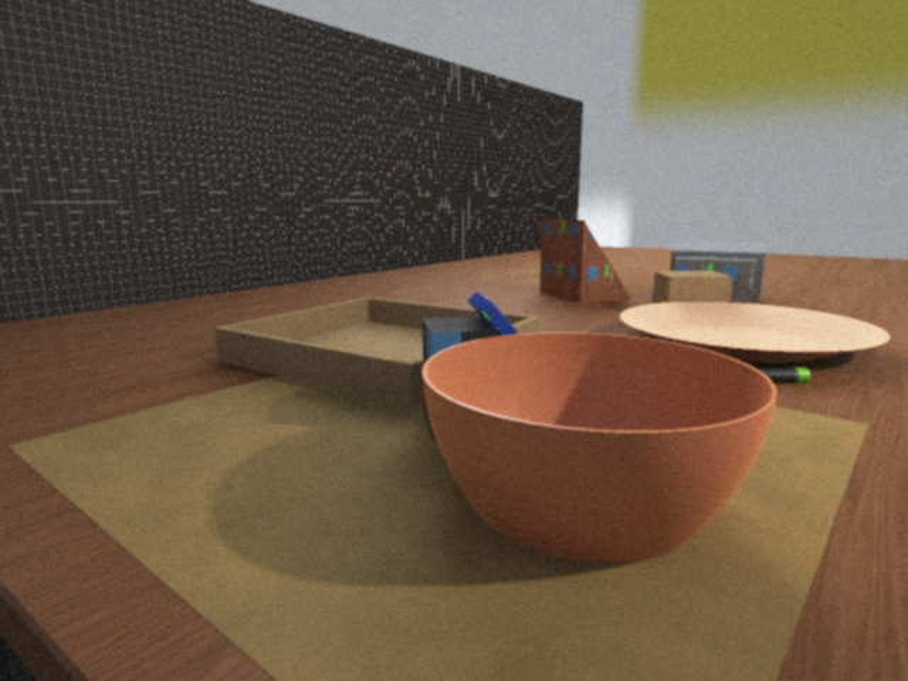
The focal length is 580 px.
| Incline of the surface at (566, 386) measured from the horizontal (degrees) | 71 degrees |
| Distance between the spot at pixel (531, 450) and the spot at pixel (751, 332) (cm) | 54.1cm |
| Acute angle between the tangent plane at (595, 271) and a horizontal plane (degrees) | 90 degrees |
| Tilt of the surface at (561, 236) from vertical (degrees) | 0 degrees |
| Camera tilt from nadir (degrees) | 77 degrees |
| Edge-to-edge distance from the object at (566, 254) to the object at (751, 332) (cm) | 15.6cm |
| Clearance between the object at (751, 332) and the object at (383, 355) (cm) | 9.2cm |
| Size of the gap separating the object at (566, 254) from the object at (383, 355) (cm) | 28.1cm |
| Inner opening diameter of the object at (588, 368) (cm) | 16.1cm |
